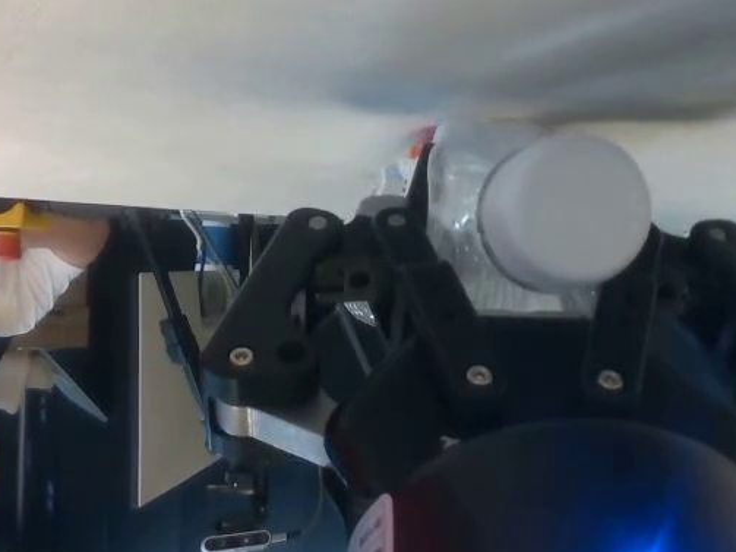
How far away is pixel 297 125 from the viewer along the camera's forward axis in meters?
0.279

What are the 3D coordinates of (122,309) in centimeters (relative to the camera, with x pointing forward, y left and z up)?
(333.9, 91.6, -12.6)

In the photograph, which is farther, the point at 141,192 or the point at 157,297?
the point at 157,297

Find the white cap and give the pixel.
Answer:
[562,210]

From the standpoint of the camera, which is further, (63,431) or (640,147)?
(63,431)

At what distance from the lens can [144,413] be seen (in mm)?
1399

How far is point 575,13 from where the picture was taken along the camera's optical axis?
0.155 m

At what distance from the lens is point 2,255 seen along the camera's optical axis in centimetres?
128.1

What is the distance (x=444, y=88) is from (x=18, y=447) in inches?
156.18

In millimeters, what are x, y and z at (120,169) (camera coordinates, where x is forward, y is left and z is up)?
(421, 116, 50)

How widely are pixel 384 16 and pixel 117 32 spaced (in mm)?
55

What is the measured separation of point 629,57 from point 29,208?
3.917 feet

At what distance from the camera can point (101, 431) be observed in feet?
11.626

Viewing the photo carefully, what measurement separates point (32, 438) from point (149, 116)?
388.3 centimetres

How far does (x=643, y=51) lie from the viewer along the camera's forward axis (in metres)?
0.180

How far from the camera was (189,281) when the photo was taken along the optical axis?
1576 mm

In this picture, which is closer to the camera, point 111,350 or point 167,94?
point 167,94

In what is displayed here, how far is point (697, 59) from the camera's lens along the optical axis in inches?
7.28
